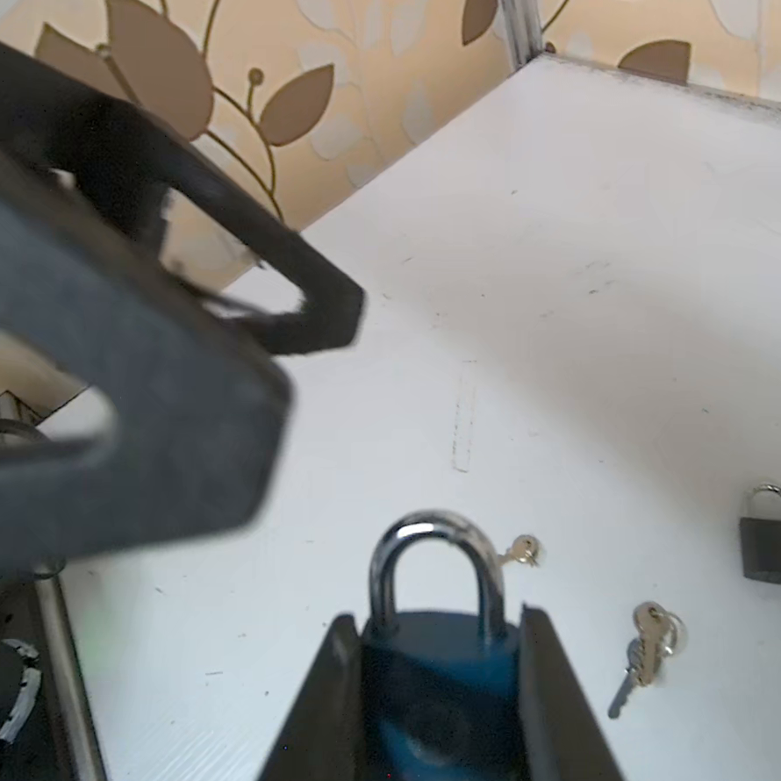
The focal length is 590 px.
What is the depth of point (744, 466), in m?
0.35
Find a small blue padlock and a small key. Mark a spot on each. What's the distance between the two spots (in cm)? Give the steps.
Small blue padlock: at (440, 690), depth ~ 7.5 cm
Small key: at (634, 649), depth ~ 30.2 cm
Difference across the image ~ 15.3 cm
Depth difference = 30.2 - 7.5 = 22.7 cm
Total distance = sqrt(difference across the image**2 + depth difference**2) = sqrt(15.3**2 + 22.7**2) = 27.4 cm
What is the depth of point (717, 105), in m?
0.59
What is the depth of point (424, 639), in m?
0.08
